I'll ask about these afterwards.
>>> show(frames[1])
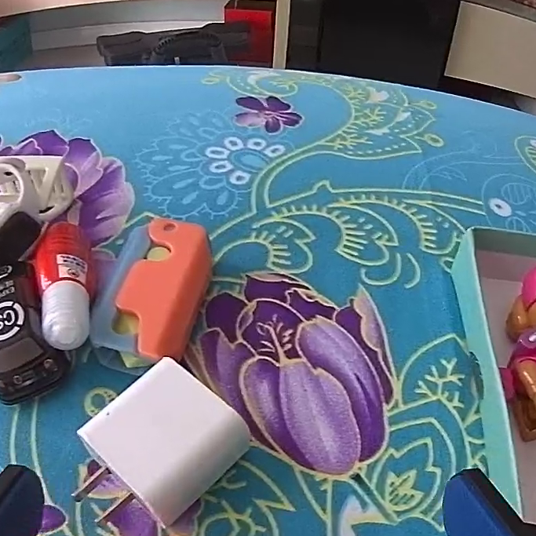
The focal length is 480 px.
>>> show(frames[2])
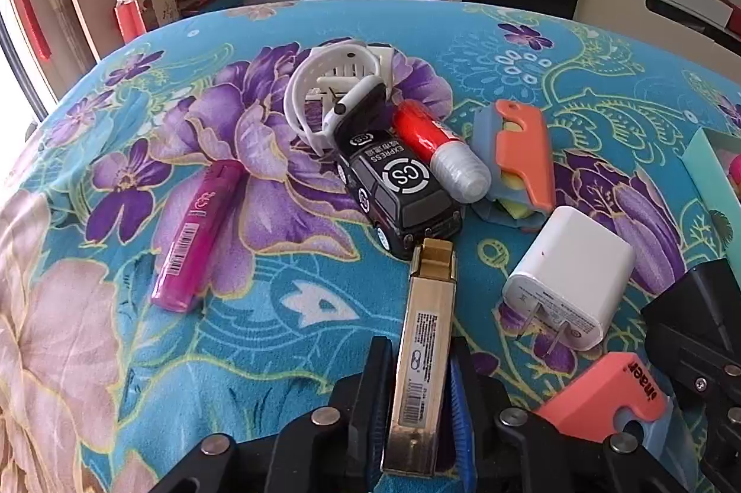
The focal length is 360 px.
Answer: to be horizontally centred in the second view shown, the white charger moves left.
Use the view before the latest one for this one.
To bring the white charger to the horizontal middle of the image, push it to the right.
